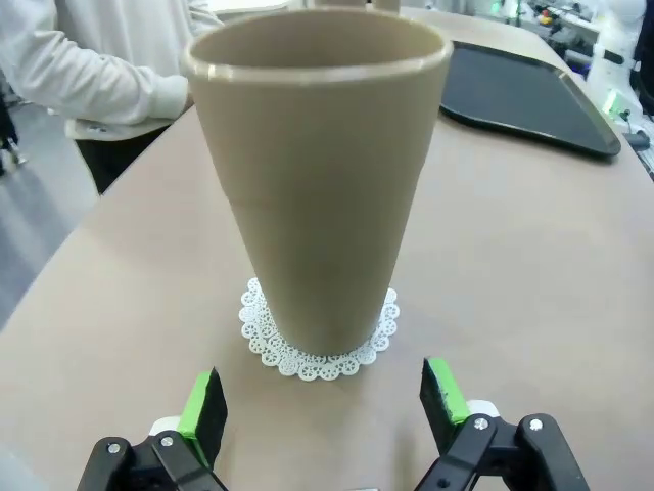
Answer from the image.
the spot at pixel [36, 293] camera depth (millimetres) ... 237
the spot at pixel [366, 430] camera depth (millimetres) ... 176
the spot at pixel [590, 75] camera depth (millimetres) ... 726
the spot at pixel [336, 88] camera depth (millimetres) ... 79
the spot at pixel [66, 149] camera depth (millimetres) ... 2079
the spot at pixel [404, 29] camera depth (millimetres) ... 120
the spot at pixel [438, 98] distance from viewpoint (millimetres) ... 103
